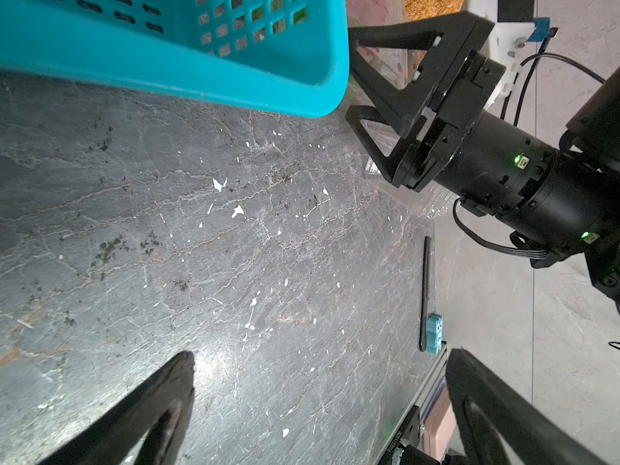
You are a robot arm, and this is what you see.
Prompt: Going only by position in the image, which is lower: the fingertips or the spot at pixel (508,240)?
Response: the fingertips

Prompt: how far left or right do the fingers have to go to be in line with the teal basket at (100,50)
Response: 52mm left

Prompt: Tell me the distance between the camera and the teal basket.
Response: approximately 61mm

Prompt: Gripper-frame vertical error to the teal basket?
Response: 94mm up

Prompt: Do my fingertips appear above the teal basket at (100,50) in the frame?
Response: no

